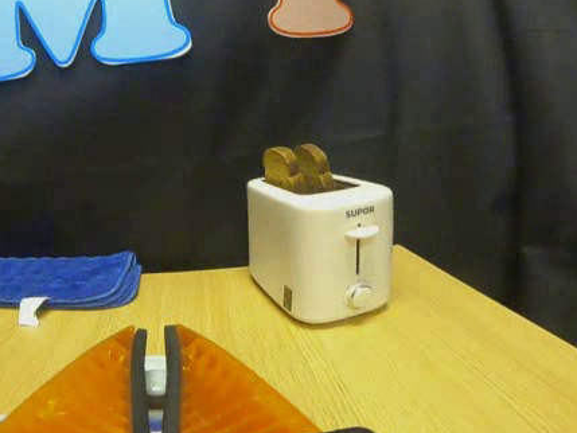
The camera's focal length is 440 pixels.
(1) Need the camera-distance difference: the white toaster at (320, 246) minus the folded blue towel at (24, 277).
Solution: About -3.2 in.
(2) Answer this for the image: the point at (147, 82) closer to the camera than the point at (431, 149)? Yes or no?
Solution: Yes.
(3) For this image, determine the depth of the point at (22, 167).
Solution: About 22.0 in.
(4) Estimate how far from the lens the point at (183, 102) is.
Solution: About 23.8 in.
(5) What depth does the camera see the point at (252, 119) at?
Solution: About 25.5 in.
